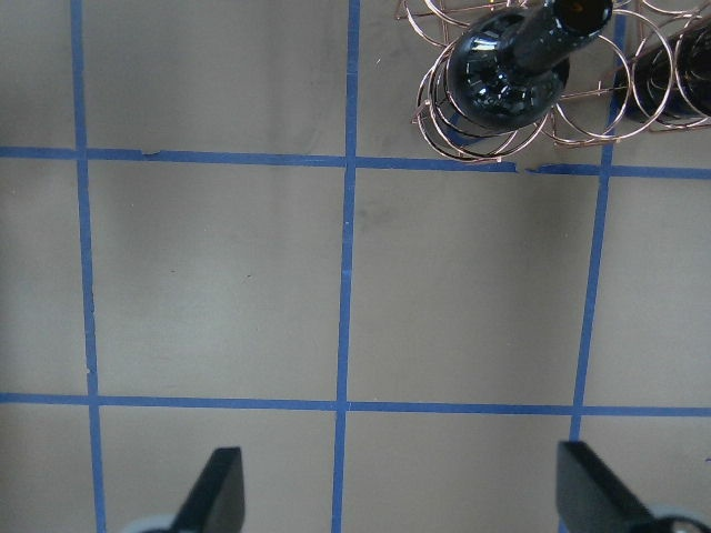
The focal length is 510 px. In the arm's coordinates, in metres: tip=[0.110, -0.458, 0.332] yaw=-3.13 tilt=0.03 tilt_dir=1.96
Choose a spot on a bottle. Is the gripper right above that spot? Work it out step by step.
Bottle: pixel (507, 66)
Going straight down, the gripper lands at: (368, 286)
Offset right in the picture: about 0.074 m
Offset up in the picture: about 0.153 m
Picture right, in the arm's axes = (cos(yaw), sin(yaw)) = (cos(-3.13), sin(-3.13)) = (-1.000, -0.012)
Picture up, in the arm's axes = (-sin(yaw), cos(yaw)) = (0.012, -1.000)
Move = offset right * picture right + offset up * picture up = 0.074 * (-1.000, -0.012) + 0.153 * (0.012, -1.000) = (-0.072, -0.154) m
Goal = tip + move = (0.110, -0.458) + (-0.072, -0.154) = (0.038, -0.612) m
Distance to move = sqrt((-0.072)^2 + (-0.154)^2) = 0.170 m
Lined up (within 0.02 m)? 0.170 >= 0.02, so no
